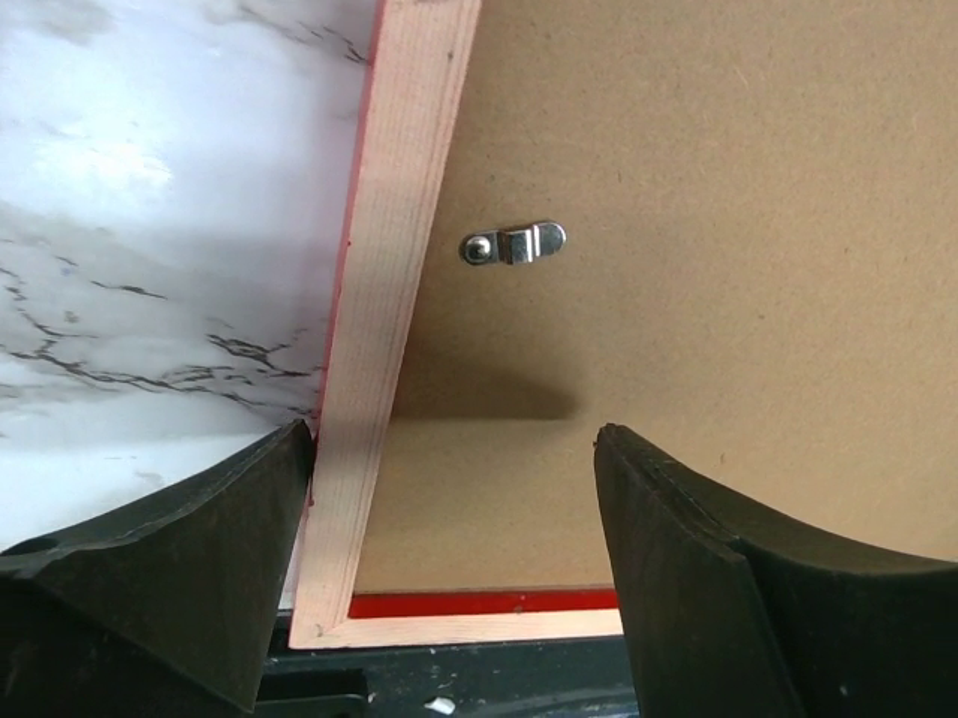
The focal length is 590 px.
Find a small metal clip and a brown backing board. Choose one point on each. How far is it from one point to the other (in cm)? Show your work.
Small metal clip: pixel (517, 246), depth: about 13.3 cm
Brown backing board: pixel (743, 160), depth: about 13.6 cm
Difference across the image: about 5.7 cm
Depth difference = 13.6 - 13.3 = 0.3 cm
Distance = sqrt(difference across the image^2 + depth difference^2) = sqrt(5.7^2 + 0.3^2) = 5.7 cm
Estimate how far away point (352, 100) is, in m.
0.116
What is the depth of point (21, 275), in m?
0.121
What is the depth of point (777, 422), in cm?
18.4
